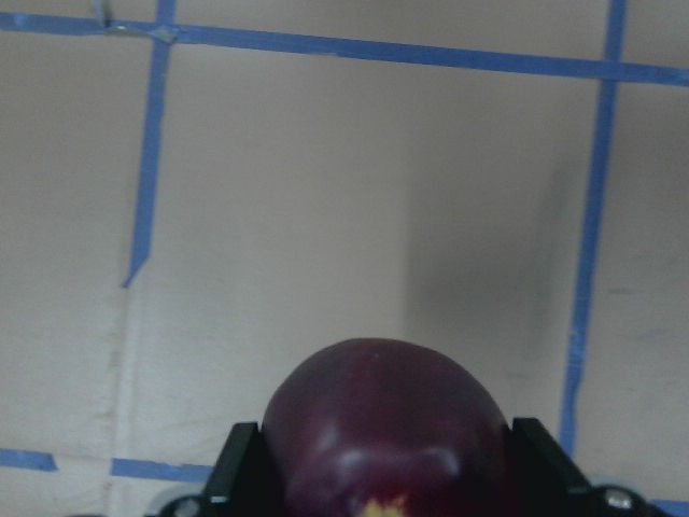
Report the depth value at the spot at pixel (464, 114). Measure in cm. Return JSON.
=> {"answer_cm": 27.1}
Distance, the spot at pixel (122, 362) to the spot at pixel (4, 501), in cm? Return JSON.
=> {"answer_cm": 10.3}
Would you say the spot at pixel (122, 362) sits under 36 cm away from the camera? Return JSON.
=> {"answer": true}
